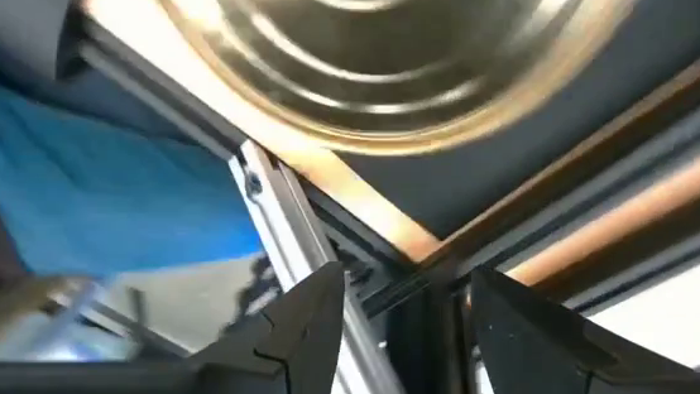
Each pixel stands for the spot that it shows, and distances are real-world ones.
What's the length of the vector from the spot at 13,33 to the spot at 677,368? 0.230 m.
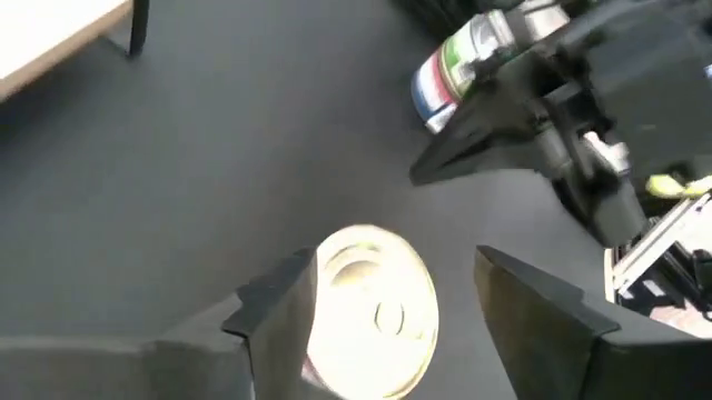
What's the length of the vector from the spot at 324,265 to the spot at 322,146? 0.104 m.
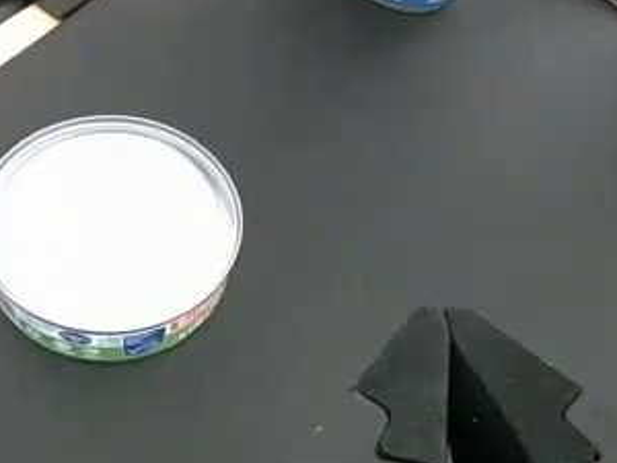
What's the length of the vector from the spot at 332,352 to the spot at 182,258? 0.071 m.
